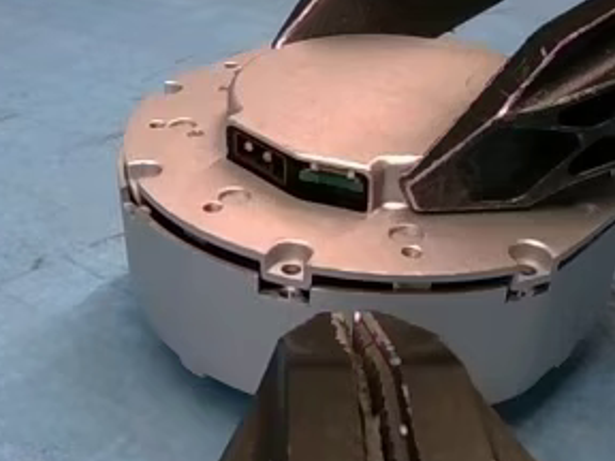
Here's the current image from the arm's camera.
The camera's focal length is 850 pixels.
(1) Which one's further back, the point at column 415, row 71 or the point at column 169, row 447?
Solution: the point at column 415, row 71
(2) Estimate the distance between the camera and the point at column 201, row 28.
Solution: 0.350 meters
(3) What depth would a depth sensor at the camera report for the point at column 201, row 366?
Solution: 0.141 meters
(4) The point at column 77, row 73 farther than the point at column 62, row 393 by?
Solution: 0.152 meters
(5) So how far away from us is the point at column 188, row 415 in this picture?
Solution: 0.143 meters
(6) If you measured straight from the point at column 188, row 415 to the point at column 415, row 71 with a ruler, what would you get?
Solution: 0.074 meters
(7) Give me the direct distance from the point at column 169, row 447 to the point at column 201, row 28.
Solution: 0.245 meters
